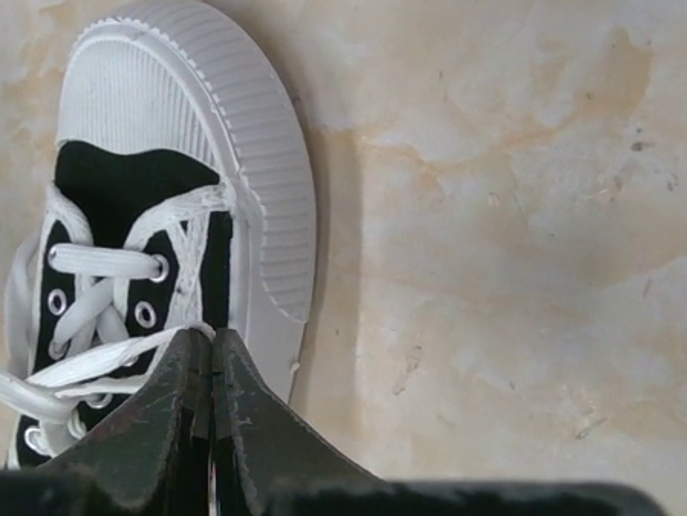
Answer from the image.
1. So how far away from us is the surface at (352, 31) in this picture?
around 7.9 inches
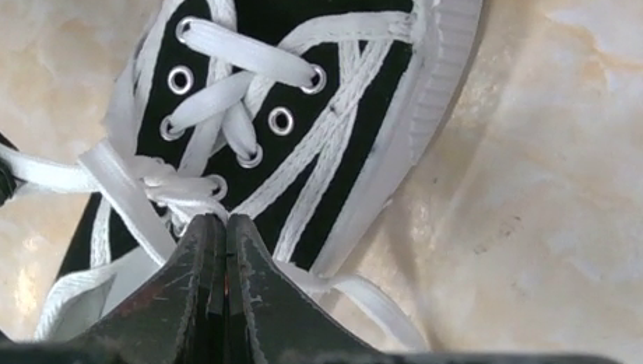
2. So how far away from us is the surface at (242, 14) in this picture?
around 7.1 inches
